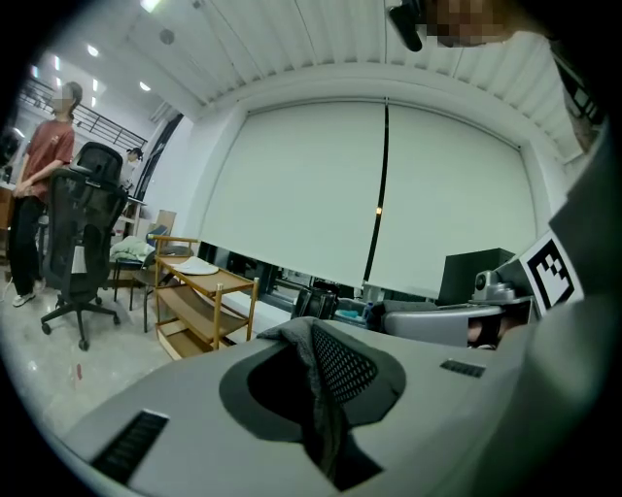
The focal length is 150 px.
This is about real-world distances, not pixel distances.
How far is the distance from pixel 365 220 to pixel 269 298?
100.4 cm

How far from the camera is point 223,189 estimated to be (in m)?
1.39

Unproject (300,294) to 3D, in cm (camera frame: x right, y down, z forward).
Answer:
(-7.0, 30.9, 94.7)

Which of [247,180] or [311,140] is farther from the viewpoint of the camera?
[247,180]

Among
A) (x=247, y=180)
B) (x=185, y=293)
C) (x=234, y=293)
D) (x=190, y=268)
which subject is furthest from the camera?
(x=247, y=180)

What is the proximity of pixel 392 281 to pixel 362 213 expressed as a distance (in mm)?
510

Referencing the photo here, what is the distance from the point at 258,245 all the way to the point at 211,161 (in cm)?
116.6

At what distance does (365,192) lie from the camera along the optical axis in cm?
98.4

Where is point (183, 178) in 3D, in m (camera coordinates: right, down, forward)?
(-1.610, -0.885, 1.391)

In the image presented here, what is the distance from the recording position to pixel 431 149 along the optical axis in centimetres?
87.6

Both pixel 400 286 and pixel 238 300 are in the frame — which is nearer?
pixel 400 286

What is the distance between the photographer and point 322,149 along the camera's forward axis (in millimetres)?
1119

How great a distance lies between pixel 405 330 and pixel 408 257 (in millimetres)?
951

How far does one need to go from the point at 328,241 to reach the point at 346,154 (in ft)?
2.39

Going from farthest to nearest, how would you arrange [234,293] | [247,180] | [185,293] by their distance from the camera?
[247,180] → [234,293] → [185,293]

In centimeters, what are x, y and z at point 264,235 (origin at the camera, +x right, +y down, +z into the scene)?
(-38.1, -10.6, 117.1)

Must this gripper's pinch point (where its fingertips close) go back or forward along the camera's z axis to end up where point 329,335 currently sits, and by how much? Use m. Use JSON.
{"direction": "back", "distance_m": 0.026}

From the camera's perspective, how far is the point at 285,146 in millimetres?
1231

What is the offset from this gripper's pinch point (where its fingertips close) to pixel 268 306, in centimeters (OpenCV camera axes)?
(-36.1, 43.1, 103.7)

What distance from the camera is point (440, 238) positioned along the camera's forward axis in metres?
0.82

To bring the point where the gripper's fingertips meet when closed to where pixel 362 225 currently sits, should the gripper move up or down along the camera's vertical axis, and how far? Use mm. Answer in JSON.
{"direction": "up", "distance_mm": 208}

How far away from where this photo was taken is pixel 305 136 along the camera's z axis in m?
1.18

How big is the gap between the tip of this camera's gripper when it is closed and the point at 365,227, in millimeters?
946

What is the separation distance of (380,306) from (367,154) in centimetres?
123.4

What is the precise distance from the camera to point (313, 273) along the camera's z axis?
1027 millimetres

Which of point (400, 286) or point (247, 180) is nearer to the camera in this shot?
point (400, 286)

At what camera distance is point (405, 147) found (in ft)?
3.08
